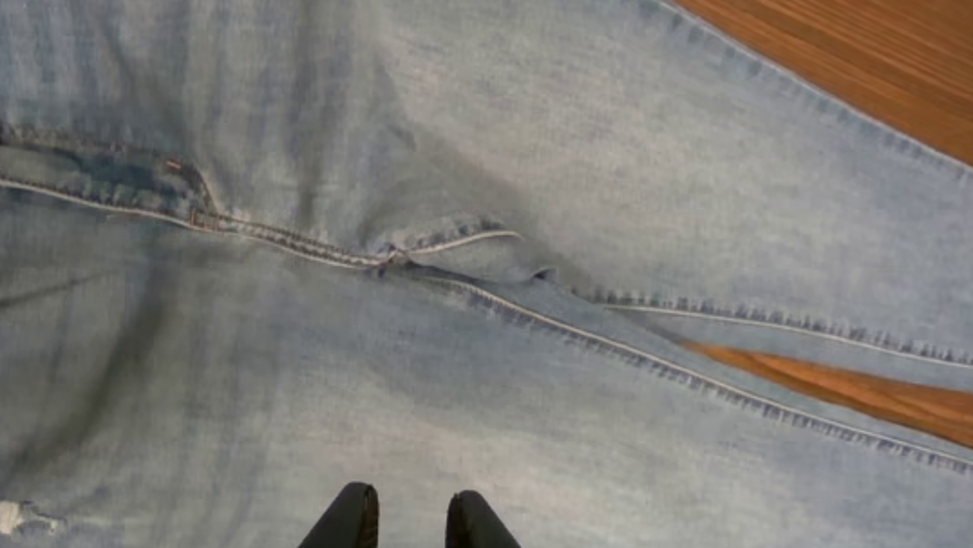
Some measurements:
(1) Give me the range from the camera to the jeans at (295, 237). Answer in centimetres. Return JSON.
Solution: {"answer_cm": 30.9}
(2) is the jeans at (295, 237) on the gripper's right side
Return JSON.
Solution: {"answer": false}
